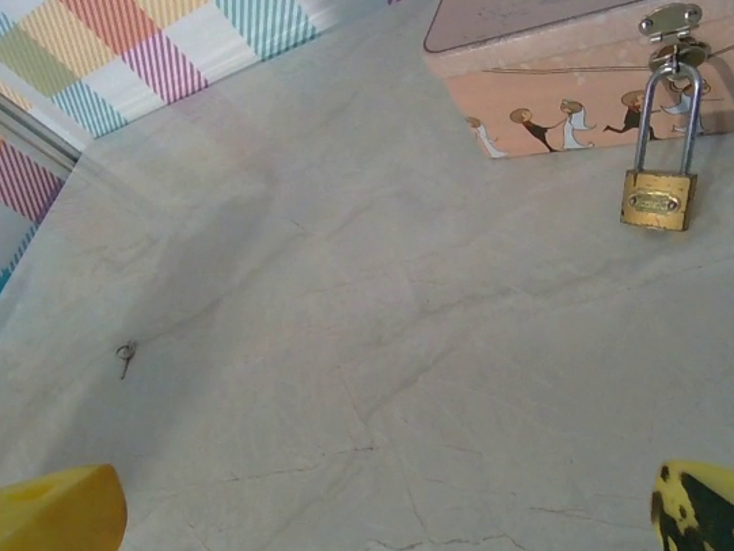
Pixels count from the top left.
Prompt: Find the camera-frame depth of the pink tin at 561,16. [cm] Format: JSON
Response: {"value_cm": 24.4}

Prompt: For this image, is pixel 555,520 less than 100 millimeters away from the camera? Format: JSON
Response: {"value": false}

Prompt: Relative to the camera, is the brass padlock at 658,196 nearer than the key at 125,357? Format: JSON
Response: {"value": true}

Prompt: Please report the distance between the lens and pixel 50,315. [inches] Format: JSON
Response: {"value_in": 23.0}

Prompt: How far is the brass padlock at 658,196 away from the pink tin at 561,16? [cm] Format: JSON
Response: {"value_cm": 9.4}

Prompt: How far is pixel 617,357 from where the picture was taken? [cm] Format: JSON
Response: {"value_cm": 23.5}

